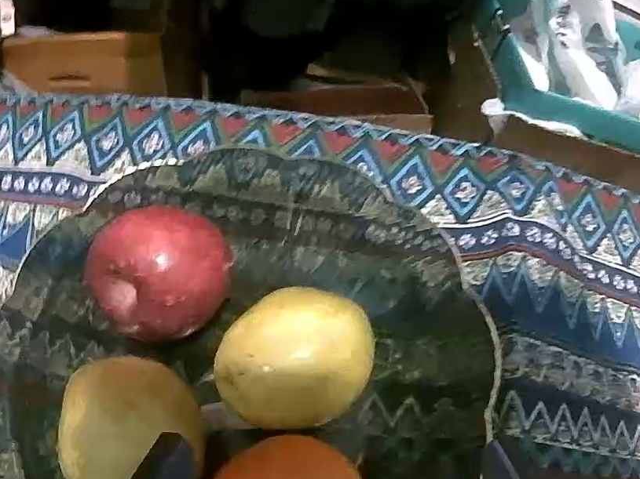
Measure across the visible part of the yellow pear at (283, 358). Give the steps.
Real span ≈ 6.9 cm
Edges: (215, 358), (373, 358)
Span in the image = 373 - 215 = 158 px
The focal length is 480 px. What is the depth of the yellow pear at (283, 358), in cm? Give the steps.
Distance from the camera = focal length × real span / span in the image = 480 × 6.9 / 158 = 21.0 cm
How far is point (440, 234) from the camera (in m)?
0.233
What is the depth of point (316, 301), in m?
0.211
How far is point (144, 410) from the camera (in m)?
0.178
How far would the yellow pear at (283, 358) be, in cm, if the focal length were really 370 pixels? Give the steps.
Distance from the camera = focal length × real span / span in the image = 370 × 6.9 / 158 = 16.2 cm
